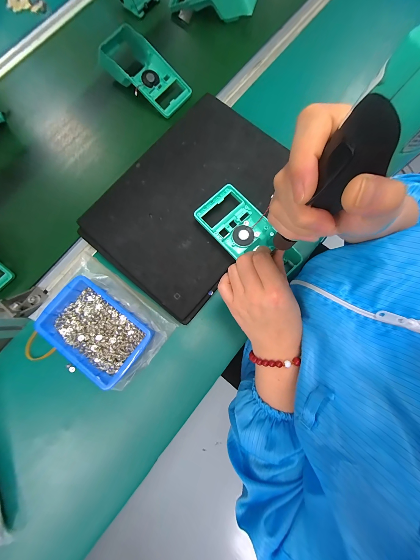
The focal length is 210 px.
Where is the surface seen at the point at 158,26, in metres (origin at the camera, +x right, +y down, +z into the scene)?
(-0.119, -0.582, 0.474)

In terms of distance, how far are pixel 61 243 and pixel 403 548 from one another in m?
0.581

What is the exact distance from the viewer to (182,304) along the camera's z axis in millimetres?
324

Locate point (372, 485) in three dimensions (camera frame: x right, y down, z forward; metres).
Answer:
(0.118, 0.150, 0.151)

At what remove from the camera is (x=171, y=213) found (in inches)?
13.75

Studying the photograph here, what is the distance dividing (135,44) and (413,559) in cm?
76.5

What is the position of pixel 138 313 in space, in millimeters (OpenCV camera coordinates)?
(-119, 56, 345)

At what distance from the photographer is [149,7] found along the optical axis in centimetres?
47.4

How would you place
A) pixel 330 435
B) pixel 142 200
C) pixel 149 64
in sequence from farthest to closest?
pixel 149 64 > pixel 142 200 > pixel 330 435

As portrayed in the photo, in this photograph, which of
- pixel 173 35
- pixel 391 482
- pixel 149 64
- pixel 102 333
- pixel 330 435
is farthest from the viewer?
pixel 173 35

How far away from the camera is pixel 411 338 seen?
0.626ft

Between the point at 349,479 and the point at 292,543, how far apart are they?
0.427 feet

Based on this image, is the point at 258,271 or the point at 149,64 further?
the point at 149,64

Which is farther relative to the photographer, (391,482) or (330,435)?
(330,435)

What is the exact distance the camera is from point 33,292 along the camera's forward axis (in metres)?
0.357

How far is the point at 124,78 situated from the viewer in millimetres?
409

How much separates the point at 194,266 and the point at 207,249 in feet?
0.113

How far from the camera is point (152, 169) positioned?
1.185 feet

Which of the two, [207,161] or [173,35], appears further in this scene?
[173,35]

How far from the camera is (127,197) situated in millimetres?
355

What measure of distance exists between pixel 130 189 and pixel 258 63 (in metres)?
0.393

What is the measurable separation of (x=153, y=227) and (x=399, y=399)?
359 millimetres

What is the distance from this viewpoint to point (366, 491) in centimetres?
14.7
